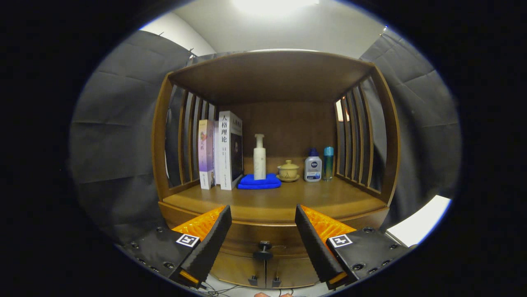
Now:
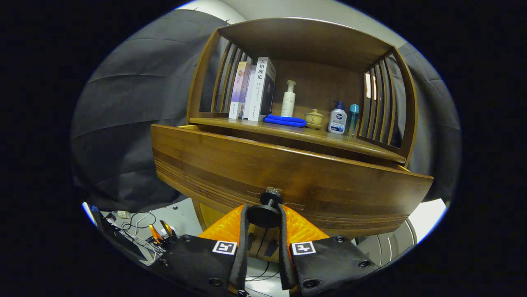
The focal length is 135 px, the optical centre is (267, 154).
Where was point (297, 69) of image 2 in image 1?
[263, 112]
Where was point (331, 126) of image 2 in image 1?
[307, 176]
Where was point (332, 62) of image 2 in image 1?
[299, 99]
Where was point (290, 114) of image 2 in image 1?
[263, 173]
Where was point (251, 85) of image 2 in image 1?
[217, 149]
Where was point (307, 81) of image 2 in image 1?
[276, 124]
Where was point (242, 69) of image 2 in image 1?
[203, 130]
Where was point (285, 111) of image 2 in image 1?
[257, 171]
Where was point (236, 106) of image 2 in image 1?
[206, 176]
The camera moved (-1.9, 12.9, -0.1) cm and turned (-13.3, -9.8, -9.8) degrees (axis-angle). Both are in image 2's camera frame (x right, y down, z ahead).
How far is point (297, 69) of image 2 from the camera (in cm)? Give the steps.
In image 1: (263, 112)
Lens distortion: too large to triangulate
Depth by eye ≈ 48.1 cm
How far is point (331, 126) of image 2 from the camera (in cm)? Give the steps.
In image 1: (307, 176)
Lens distortion: too large to triangulate
Depth by eye ≈ 43.9 cm
